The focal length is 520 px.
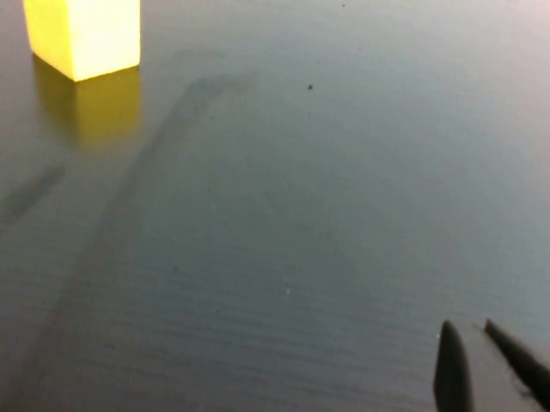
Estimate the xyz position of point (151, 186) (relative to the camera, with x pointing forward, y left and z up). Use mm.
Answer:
(176, 39, 9)

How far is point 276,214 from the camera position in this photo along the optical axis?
17.5 centimetres

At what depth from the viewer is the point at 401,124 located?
231 millimetres

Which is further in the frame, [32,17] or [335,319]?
[32,17]

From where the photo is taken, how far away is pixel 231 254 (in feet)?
0.52

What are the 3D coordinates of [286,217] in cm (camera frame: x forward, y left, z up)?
(17.5, -0.6, -0.2)

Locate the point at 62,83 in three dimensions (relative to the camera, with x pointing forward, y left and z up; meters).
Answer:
(0.212, 0.083, 0.052)

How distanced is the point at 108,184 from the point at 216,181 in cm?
3.6

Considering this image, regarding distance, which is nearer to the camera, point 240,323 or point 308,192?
point 240,323

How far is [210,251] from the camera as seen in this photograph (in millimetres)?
158

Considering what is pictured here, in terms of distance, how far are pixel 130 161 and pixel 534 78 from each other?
0.23 m

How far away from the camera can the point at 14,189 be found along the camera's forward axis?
164mm

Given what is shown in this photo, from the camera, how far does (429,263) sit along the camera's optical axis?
0.554ft

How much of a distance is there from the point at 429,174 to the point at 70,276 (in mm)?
137

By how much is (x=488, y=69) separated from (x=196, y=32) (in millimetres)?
160

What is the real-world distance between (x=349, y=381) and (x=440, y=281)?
0.165 ft

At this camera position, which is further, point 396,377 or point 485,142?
point 485,142

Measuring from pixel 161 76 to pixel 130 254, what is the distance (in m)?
0.11

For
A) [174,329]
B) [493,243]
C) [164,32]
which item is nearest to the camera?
[174,329]

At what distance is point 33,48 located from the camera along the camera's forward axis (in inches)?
8.68

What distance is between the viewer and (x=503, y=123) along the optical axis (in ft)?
0.80

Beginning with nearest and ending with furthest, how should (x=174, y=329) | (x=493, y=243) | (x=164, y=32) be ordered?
(x=174, y=329), (x=493, y=243), (x=164, y=32)

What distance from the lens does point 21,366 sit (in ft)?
0.40
